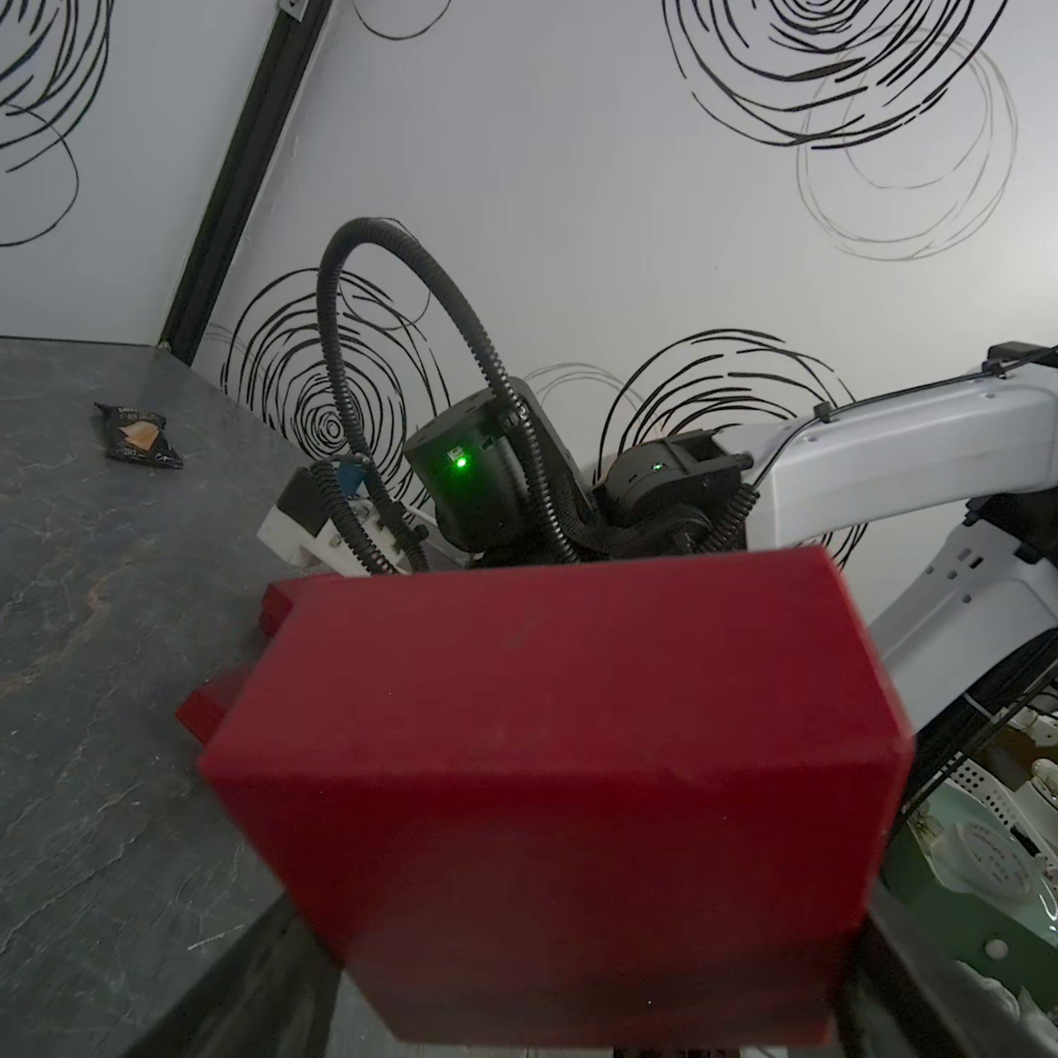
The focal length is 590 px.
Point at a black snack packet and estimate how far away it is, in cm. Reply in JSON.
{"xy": [134, 428], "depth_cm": 51.4}
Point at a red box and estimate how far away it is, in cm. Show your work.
Position in the image: (557, 780)
Opposite edges: (245, 831), (900, 788)
Apparent size = √((900 − 245)² + (831 − 788)²) = 656 px
Real size ≈ 7.3 cm
Distance from the camera = focal length × real size ÷ apparent size = 590 × 7.3 ÷ 656 = 6.6 cm
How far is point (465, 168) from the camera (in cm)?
65.7
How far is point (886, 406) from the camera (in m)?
0.31
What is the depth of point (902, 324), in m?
0.62
